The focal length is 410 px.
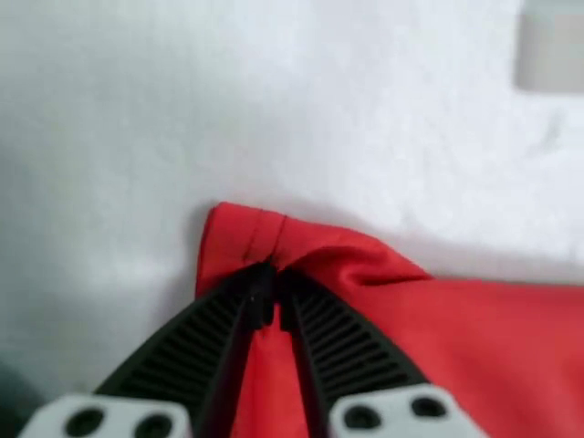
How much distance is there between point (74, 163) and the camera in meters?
0.141

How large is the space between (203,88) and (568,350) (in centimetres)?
15.7

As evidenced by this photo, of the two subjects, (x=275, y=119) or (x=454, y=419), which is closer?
(x=454, y=419)

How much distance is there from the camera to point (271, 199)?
0.149m

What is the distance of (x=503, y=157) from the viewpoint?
146 millimetres

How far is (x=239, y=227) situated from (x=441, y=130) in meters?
0.076

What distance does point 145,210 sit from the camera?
148 millimetres

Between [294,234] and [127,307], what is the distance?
0.254 feet

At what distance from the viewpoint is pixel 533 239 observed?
0.158 metres

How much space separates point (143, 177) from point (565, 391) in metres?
0.171

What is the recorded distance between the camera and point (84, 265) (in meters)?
0.155

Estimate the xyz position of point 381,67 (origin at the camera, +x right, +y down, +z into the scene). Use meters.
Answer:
(0.029, -0.049, 0.133)

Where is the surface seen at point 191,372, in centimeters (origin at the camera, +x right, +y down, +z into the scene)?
(-2.1, 3.2, 8.7)

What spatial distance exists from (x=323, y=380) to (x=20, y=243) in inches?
4.93

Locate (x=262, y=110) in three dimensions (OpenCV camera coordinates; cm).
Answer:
(-1.0, -3.6, 13.7)

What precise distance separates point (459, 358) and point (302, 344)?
3.23 inches

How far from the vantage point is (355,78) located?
13.5 centimetres

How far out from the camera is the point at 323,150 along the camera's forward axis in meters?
0.143

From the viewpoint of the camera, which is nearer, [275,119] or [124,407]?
[124,407]

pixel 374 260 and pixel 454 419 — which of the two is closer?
pixel 454 419

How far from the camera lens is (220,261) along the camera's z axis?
5.35 inches
